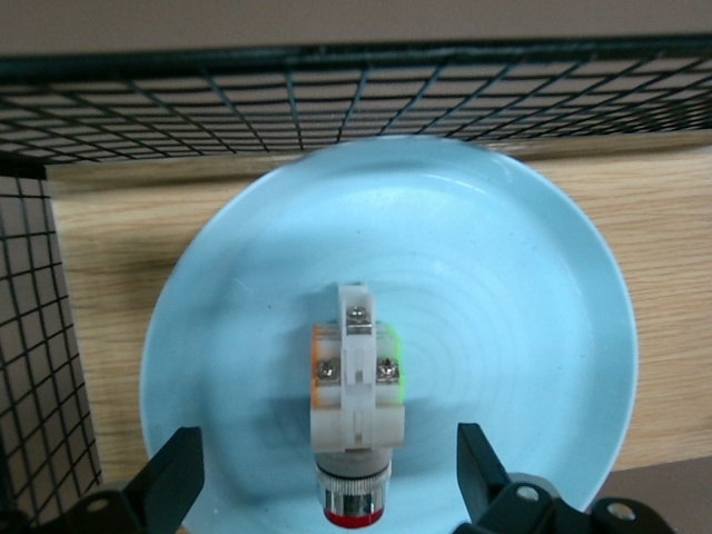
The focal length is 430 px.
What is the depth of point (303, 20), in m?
0.157
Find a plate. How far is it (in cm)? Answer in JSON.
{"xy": [522, 290], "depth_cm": 17.4}
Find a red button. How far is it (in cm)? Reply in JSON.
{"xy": [353, 384], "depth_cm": 13.5}
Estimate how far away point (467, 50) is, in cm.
7.0
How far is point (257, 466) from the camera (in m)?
0.172
